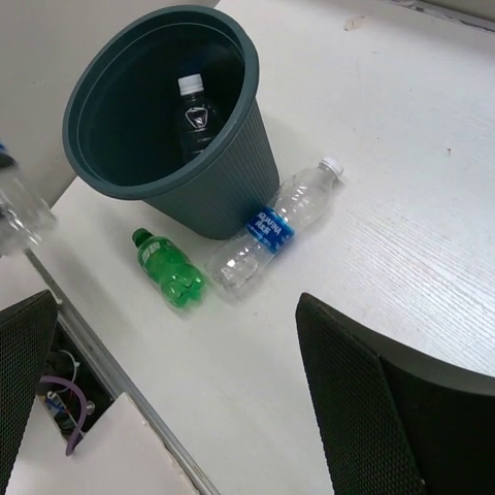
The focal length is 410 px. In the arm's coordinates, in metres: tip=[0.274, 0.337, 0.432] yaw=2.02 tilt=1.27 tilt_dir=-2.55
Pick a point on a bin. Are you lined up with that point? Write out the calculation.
Bin: at (225, 186)
Where the gripper would land if lowered vertically: (327, 370)
Gap right in the picture ~ -0.068 m
Gap up in the picture ~ 0.189 m
Picture right, in the arm's axes = (cos(yaw), sin(yaw)) = (cos(2.02), sin(2.02)) = (-0.434, 0.901)
Picture up, in the arm's axes = (-sin(yaw), cos(yaw)) = (-0.901, -0.434)
Move = gap right * picture right + gap up * picture up = -0.068 * (-0.434, 0.901) + 0.189 * (-0.901, -0.434) = (-0.141, -0.143) m
Target = tip + move = (0.274, 0.337) + (-0.141, -0.143) = (0.133, 0.194) m
Length of the move = sqrt((-0.141)**2 + (-0.143)**2) = 0.201 m
Lined up (within 0.02 m)? 0.201 >= 0.02, so no
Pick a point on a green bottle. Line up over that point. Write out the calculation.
Green bottle: at (168, 270)
Where the gripper would land if lowered vertically: (327, 370)
Gap right in the picture ~ -0.194 m
Gap up in the picture ~ 0.138 m
Picture right, in the arm's axes = (cos(yaw), sin(yaw)) = (cos(2.02), sin(2.02)) = (-0.434, 0.901)
Picture up, in the arm's axes = (-sin(yaw), cos(yaw)) = (-0.901, -0.434)
Move = gap right * picture right + gap up * picture up = -0.194 * (-0.434, 0.901) + 0.138 * (-0.901, -0.434) = (-0.040, -0.235) m
Target = tip + move = (0.274, 0.337) + (-0.040, -0.235) = (0.234, 0.102) m
Length of the move = sqrt((-0.040)**2 + (-0.235)**2) = 0.238 m
Already lined up (within 0.02 m)? 0.238 >= 0.02, so no
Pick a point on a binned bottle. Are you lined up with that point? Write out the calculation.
Binned bottle: at (194, 111)
Where the gripper would land if lowered vertically: (327, 370)
Gap right in the picture ~ -0.111 m
Gap up in the picture ~ 0.315 m
Picture right, in the arm's axes = (cos(yaw), sin(yaw)) = (cos(2.02), sin(2.02)) = (-0.434, 0.901)
Picture up, in the arm's axes = (-sin(yaw), cos(yaw)) = (-0.901, -0.434)
Move = gap right * picture right + gap up * picture up = -0.111 * (-0.434, 0.901) + 0.315 * (-0.901, -0.434) = (-0.236, -0.237) m
Target = tip + move = (0.274, 0.337) + (-0.236, -0.237) = (0.038, 0.100) m
Length of the move = sqrt((-0.236)**2 + (-0.237)**2) = 0.334 m
Lined up (within 0.02 m)? 0.334 >= 0.02, so no
